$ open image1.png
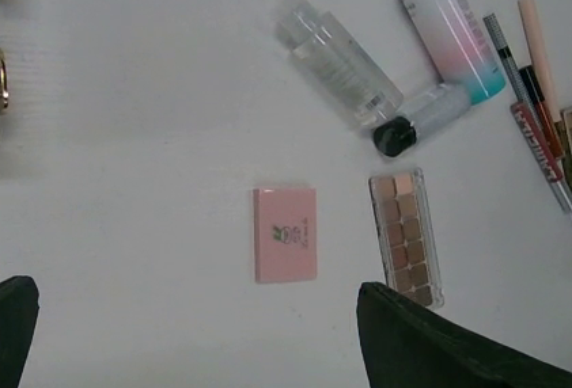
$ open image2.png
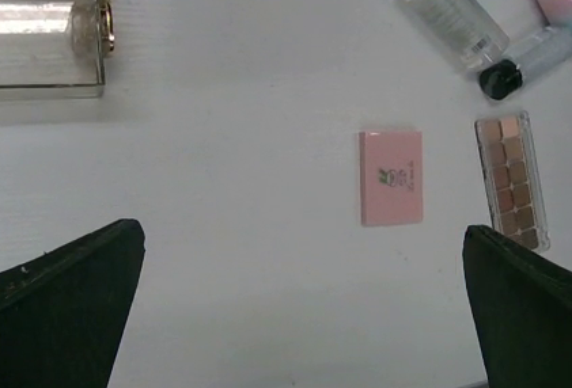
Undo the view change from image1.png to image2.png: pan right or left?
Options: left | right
right
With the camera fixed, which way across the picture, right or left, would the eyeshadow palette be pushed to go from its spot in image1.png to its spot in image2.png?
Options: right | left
right
